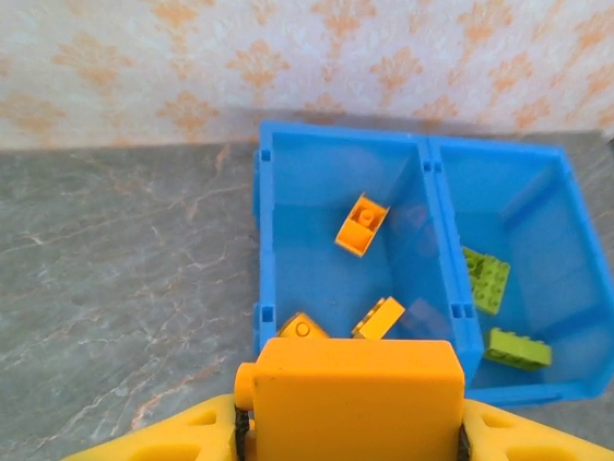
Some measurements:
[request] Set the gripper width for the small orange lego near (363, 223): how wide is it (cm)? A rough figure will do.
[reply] A grasp on the small orange lego near (363, 223) requires a jaw opening of about 3 cm.
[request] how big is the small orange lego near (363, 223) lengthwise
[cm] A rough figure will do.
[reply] The true length of the small orange lego near (363, 223), not its pixel size, is 6 cm.
